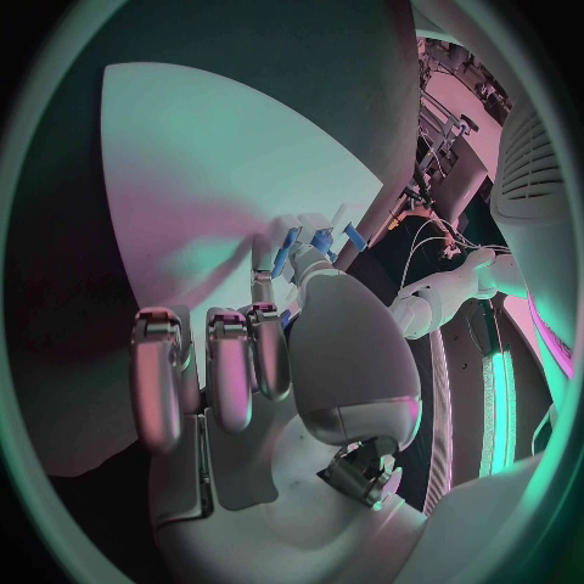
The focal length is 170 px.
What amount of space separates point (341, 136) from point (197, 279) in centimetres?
14.5

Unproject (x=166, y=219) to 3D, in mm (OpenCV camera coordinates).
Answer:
(-59, -28, 63)

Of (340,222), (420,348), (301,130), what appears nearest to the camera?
(301,130)

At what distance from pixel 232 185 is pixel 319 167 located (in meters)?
0.076

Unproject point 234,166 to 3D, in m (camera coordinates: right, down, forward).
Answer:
(-0.028, -0.052, 0.072)

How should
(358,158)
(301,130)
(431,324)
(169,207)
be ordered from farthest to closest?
(431,324), (358,158), (301,130), (169,207)

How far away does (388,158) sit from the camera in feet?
0.700

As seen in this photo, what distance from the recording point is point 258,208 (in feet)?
0.349

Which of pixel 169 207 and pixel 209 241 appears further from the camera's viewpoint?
pixel 209 241

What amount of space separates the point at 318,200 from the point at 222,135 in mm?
113

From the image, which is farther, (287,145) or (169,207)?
(287,145)

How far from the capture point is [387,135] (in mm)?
158

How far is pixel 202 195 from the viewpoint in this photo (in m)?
0.071

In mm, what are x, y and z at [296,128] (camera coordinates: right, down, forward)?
(5, -78, 79)

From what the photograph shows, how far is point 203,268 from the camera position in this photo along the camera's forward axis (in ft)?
0.344

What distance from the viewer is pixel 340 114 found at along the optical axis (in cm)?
9.2

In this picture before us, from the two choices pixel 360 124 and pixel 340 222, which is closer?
pixel 360 124

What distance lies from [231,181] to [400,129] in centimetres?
27.2

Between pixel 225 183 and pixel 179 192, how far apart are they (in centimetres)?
2.5

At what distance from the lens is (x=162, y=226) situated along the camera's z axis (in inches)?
2.51

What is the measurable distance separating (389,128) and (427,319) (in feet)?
1.137

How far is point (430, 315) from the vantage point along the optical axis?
1.023ft

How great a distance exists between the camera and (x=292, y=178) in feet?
0.355
